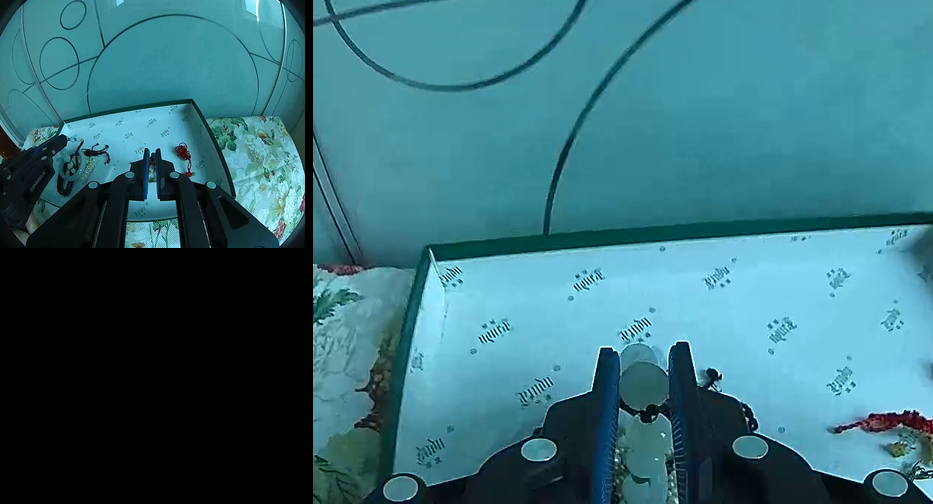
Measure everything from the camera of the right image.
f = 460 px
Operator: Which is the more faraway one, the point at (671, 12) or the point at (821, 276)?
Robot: The point at (821, 276) is further away.
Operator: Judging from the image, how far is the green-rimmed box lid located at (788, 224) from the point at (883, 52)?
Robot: approx 11.4 centimetres
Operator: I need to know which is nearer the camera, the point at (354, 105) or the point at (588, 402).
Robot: The point at (588, 402) is closer to the camera.
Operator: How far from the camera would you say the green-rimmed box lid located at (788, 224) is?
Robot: 24.7 centimetres.
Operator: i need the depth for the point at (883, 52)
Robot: Looks like 20.1 centimetres.
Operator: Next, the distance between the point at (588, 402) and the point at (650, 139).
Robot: Best guess: 17.8 centimetres.
